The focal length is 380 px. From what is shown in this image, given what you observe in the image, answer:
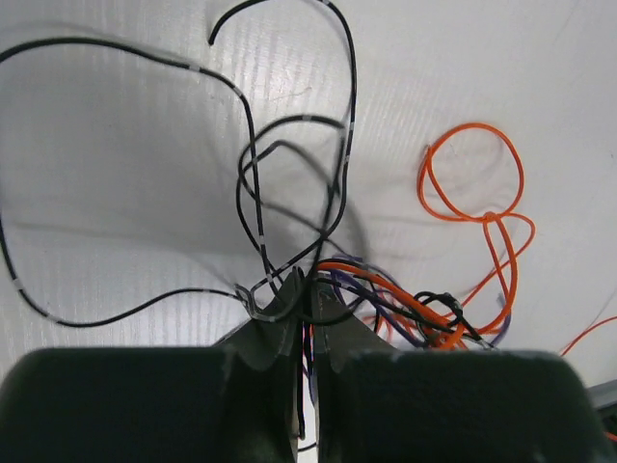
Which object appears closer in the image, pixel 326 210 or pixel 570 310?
pixel 326 210

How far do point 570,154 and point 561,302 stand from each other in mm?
120

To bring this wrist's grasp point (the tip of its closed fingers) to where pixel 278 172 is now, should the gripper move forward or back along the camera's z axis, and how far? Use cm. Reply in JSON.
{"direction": "back", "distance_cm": 1.9}

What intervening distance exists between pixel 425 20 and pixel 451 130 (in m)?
0.044

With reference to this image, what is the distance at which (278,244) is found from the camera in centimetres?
14.4

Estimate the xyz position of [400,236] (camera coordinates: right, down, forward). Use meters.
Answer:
(0.046, -0.002, 0.167)

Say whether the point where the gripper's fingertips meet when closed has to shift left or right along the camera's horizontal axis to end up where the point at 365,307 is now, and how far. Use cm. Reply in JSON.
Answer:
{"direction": "right", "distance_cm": 3.4}

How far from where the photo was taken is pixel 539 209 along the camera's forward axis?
19.8 centimetres

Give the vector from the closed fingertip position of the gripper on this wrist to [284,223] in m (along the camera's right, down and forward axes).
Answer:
(-0.003, -0.024, -0.009)

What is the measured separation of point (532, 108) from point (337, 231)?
0.349 feet

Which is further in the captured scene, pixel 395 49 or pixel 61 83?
pixel 395 49

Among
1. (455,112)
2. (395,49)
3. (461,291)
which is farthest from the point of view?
(461,291)

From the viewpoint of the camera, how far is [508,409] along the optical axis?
0.028 m

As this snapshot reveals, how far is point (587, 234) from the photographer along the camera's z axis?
0.747 ft

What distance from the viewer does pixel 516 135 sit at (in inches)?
6.56

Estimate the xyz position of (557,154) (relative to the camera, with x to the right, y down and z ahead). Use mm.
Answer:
(132, -44, 183)

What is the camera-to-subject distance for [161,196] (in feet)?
0.389

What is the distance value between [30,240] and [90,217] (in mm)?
17

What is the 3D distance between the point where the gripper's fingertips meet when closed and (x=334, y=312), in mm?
52

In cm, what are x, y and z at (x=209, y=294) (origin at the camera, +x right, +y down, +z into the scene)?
(-3.4, 2.1, 14.2)

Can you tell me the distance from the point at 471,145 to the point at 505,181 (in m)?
0.034

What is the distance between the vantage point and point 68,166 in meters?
0.105

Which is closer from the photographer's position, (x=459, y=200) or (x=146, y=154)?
(x=146, y=154)

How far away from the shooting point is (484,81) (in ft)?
0.480

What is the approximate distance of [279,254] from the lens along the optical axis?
14.6 centimetres

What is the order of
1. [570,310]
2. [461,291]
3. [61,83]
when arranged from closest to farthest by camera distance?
1. [61,83]
2. [461,291]
3. [570,310]

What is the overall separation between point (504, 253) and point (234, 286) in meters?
0.152
